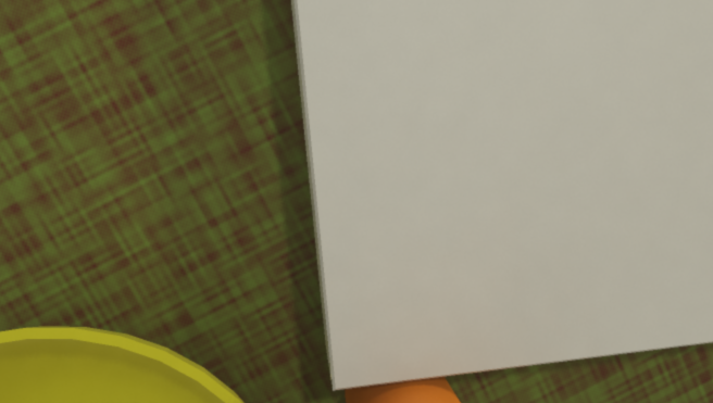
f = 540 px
1. i need the depth for the box at (546, 150)
No need to be exact.
The distance from the camera to the box at (546, 150) is 6 inches.
2. Work out how far pixel (334, 4) is from the box at (546, 150). No need to be exact.
A string stretched from pixel (334, 4) to the box at (546, 150) would measure 3 inches.
3. Can you see whether pixel (262, 294) or pixel (611, 121) is farther from the camera?
From the camera's viewpoint, the farther of pixel (262, 294) and pixel (611, 121) is pixel (262, 294).
4. I'd like the distance from the camera to pixel (277, 116). No need to be exact.
The image puts pixel (277, 116) at a depth of 7 inches.
5. More than 10 inches between the camera and pixel (279, 128)? Yes or no?
No
6. For this image, is the camera closer to pixel (711, 375) or not, when compared with pixel (593, 259)? Yes or no?
No
7. Estimate, in the real 3D scene, the distance from pixel (279, 128) to pixel (711, 375). No need to be exact.
As the crow flies, pixel (279, 128) to pixel (711, 375) is 7 inches.
8. If I'm looking through this camera, how far away is pixel (334, 4)? No need to be exact.
The camera is separated from pixel (334, 4) by 5 inches.
